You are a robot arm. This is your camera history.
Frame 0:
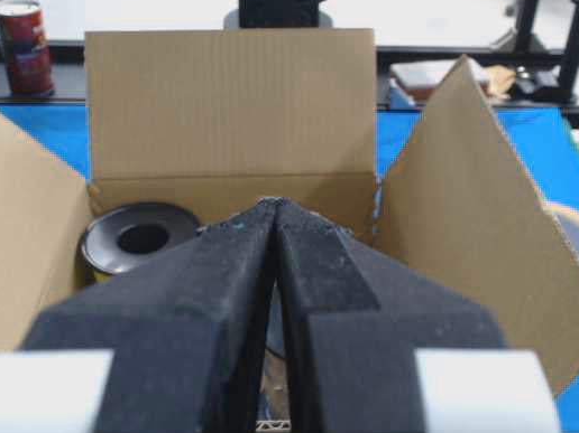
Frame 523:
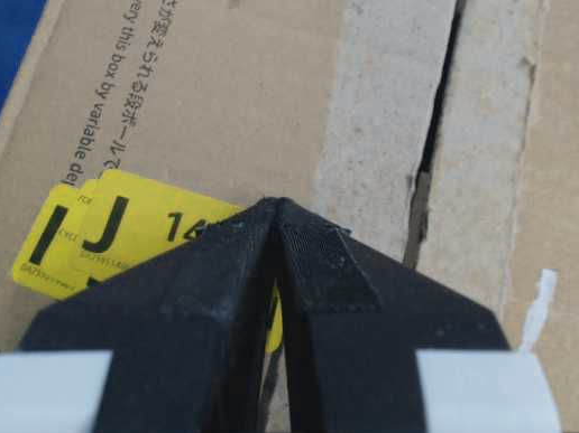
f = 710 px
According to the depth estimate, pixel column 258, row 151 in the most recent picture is 166 millimetres from the camera.
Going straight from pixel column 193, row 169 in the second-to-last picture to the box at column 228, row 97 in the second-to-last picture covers 54 millimetres.
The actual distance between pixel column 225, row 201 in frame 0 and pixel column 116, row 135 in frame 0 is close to 85 millimetres.
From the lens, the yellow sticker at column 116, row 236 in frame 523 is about 157 millimetres away.
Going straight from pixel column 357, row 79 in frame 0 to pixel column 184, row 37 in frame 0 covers 115 millimetres.
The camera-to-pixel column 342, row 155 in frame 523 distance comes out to 169 millimetres.
